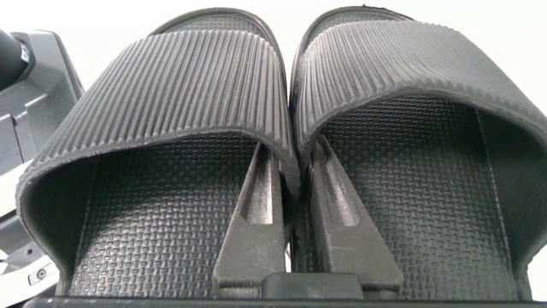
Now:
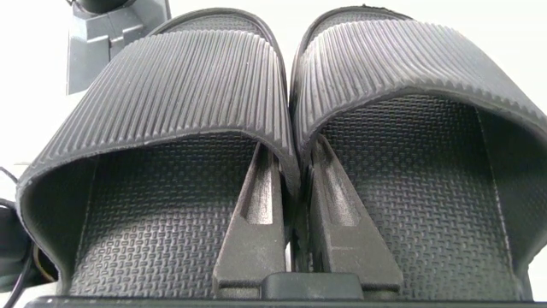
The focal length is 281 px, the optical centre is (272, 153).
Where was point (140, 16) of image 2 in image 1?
[42, 88]
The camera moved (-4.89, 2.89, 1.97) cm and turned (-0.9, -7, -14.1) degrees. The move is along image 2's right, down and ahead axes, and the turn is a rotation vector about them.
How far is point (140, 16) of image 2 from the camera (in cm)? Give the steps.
Match in image 1: (42, 88)
Lens distortion: small
With the camera's turn undone = (42, 88) rotated by (0.9, 7, 14.1) degrees = (114, 43)
Shift in y = 43 - 16 = 27 px
Pixels from centre = 43 - 153 = -110 px
Depth = (focal length × move down - pixels from centre × move ahead) / shift = (281 × 2.89 - (-110) × 1.97) / 27 = (812.09 - (-216.7)) / 27 = 1028.79 / 27 = 38.1 cm
